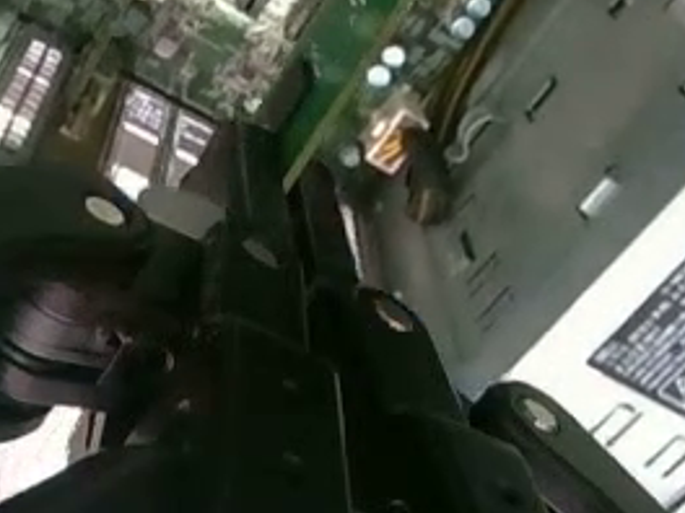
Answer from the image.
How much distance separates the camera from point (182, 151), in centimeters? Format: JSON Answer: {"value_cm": 35.1}
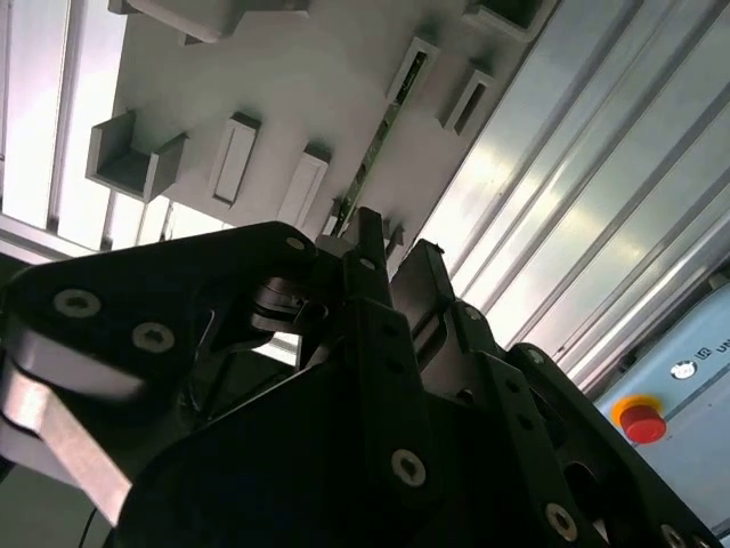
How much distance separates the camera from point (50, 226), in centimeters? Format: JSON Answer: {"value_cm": 33.1}
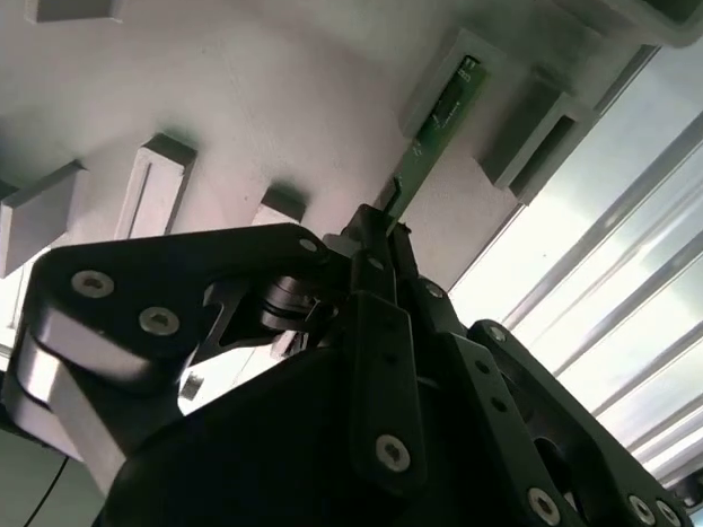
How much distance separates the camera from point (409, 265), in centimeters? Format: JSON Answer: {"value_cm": 13.9}
